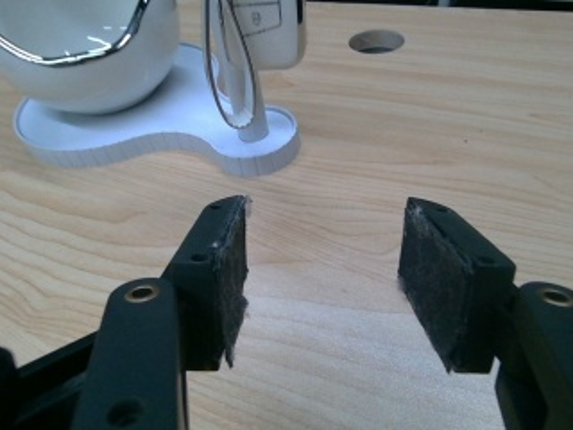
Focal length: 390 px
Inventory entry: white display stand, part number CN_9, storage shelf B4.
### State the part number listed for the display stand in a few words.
CN_9

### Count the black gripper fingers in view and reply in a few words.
Two gripper fingers

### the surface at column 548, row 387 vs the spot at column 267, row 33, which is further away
The spot at column 267, row 33

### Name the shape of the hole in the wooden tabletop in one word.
Round

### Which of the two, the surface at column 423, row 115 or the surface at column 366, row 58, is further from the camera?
The surface at column 366, row 58

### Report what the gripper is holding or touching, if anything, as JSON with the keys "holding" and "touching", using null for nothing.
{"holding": null, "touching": null}

